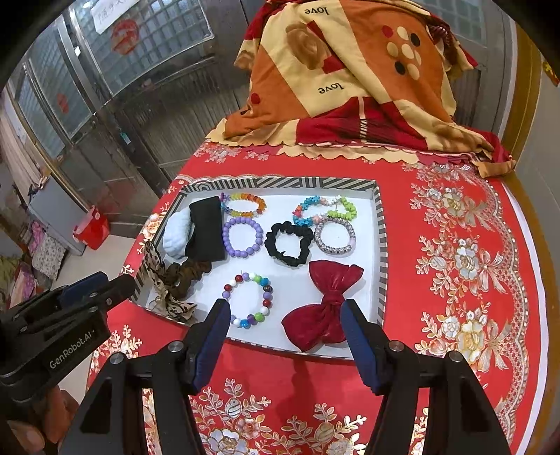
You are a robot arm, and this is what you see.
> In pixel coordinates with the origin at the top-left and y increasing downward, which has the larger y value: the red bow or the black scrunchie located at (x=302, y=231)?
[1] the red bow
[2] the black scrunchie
[1] the red bow
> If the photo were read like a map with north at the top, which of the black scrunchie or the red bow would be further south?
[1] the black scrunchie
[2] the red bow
[2] the red bow
